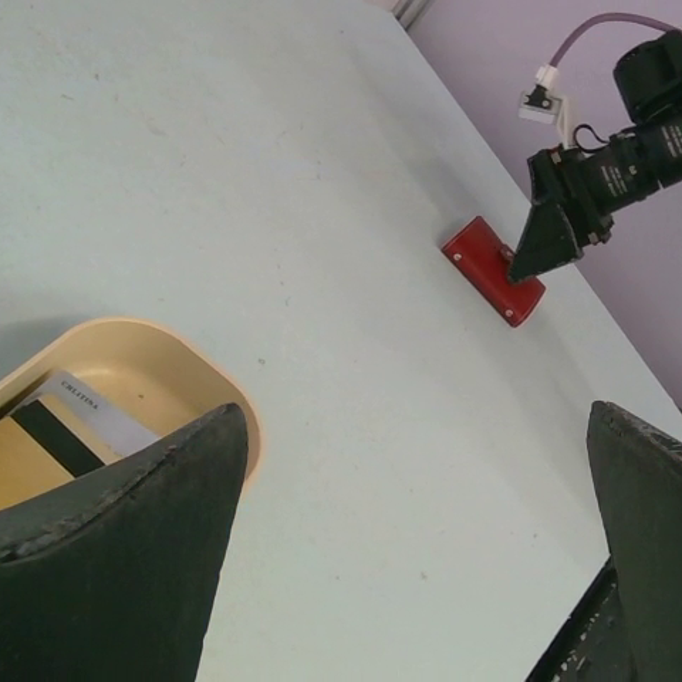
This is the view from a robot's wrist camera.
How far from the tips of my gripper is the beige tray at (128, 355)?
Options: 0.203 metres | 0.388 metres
0.203 metres
